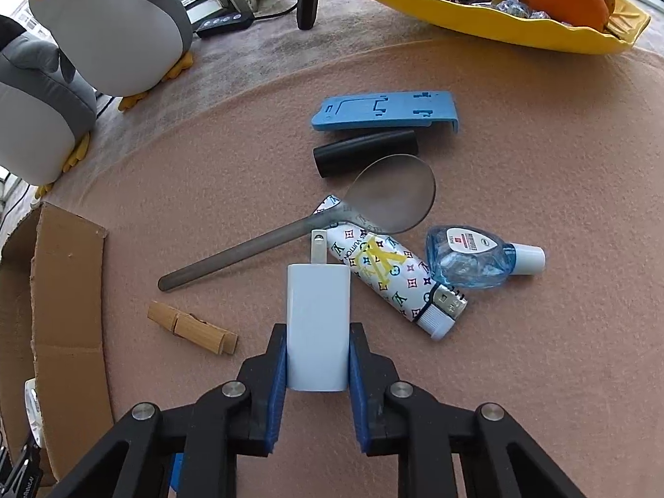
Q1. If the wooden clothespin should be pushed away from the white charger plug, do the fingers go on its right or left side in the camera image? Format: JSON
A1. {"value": "right"}

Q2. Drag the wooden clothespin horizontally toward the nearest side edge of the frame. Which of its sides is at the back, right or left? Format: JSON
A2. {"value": "right"}

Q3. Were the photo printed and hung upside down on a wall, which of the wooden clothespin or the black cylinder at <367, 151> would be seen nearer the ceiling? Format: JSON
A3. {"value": "the wooden clothespin"}

